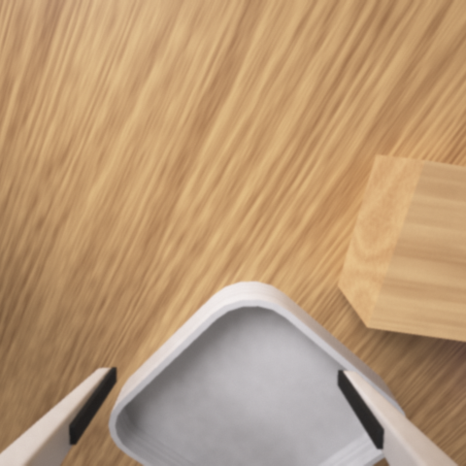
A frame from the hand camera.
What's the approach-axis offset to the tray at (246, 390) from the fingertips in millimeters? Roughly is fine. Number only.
50
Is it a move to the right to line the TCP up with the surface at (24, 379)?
No.
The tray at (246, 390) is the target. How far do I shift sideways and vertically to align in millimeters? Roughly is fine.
10 right; 37 down
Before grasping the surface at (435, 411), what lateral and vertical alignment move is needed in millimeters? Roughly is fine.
112 right; 52 down
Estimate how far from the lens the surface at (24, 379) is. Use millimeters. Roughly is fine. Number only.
159
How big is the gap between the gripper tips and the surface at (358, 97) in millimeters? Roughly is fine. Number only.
114
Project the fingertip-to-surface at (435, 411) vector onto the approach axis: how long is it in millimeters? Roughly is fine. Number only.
55
